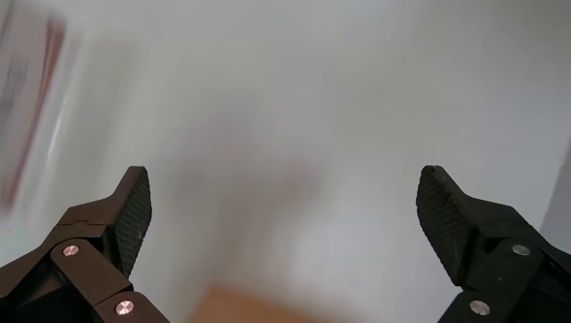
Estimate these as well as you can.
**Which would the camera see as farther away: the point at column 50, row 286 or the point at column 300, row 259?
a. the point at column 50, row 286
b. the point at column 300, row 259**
b

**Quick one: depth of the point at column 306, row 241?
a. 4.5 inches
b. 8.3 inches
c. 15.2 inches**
c

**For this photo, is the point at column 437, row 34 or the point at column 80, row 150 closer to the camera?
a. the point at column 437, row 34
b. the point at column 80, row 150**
b

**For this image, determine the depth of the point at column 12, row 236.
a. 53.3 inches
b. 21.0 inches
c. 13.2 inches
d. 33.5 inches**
c

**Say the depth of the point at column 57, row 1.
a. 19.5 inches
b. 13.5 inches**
b

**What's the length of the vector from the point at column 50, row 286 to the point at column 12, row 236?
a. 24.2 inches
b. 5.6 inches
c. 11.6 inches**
c

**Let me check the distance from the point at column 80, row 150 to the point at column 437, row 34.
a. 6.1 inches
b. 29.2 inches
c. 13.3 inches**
c

